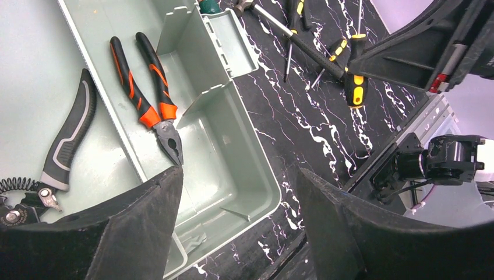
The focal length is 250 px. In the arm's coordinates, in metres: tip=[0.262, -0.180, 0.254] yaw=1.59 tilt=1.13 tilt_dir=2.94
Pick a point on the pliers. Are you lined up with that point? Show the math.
Pliers: pixel (165, 133)
Where the gripper would land if lowered vertically: (170, 185)
Gap right in the picture ≈ -0.013 m
Gap up in the picture ≈ 0.069 m
Picture right, in the arm's axes = (cos(yaw), sin(yaw)) = (cos(1.59), sin(1.59)) = (-0.019, 1.000)
Picture up, in the arm's axes = (-sin(yaw), cos(yaw)) = (-1.000, -0.019)
Move = gap right × picture right + gap up × picture up = -0.013 × (-0.019, 1.000) + 0.069 × (-1.000, -0.019) = (-0.069, -0.014) m
New position = tip + move = (0.262, -0.180) + (-0.069, -0.014) = (0.193, -0.194) m
Length of the move = √((-0.069)² + (-0.014)²) = 0.070 m
Lined up (within 0.02 m)? 0.070 ≥ 0.02, so no
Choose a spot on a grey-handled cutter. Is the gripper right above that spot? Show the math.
Grey-handled cutter: pixel (70, 140)
Where the gripper would land if lowered vertically: (170, 185)
Gap right in the picture ≈ -0.103 m
Gap up in the picture ≈ 0.030 m
Picture right, in the arm's axes = (cos(yaw), sin(yaw)) = (cos(1.59), sin(1.59)) = (-0.019, 1.000)
Picture up, in the arm's axes = (-sin(yaw), cos(yaw)) = (-1.000, -0.019)
Move = gap right × picture right + gap up × picture up = -0.103 × (-0.019, 1.000) + 0.030 × (-1.000, -0.019) = (-0.028, -0.104) m
New position = tip + move = (0.262, -0.180) + (-0.028, -0.104) = (0.234, -0.284) m
Length of the move = √((-0.028)² + (-0.104)²) = 0.108 m
Lined up (within 0.02 m)? 0.108 ≥ 0.02, so no
